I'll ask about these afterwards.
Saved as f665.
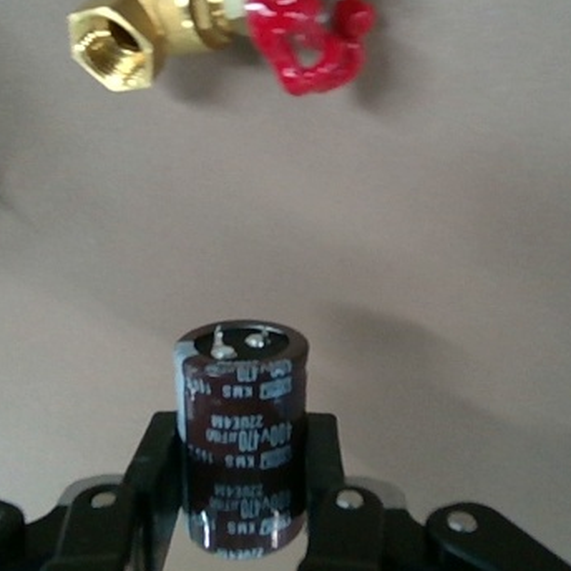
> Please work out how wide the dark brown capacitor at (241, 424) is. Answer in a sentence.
The dark brown capacitor at (241, 424) is roughly 27 millimetres across.
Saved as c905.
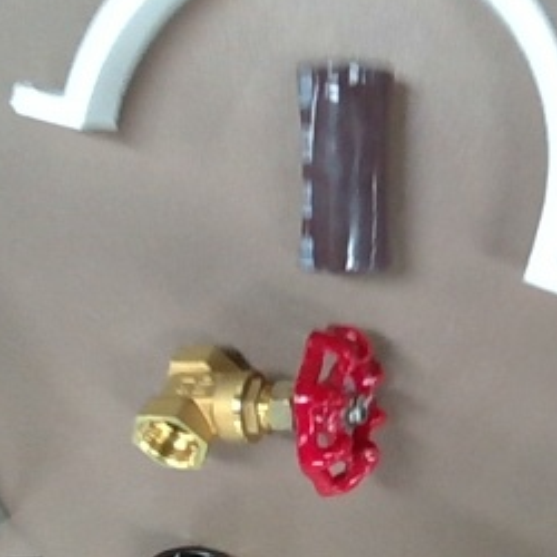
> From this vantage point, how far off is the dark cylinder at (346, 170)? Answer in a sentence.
The distance between the camera and the dark cylinder at (346, 170) comes out to 255 millimetres.
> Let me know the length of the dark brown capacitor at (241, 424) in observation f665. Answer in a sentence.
Lengthwise, the dark brown capacitor at (241, 424) in observation f665 comes in at around 52 millimetres.
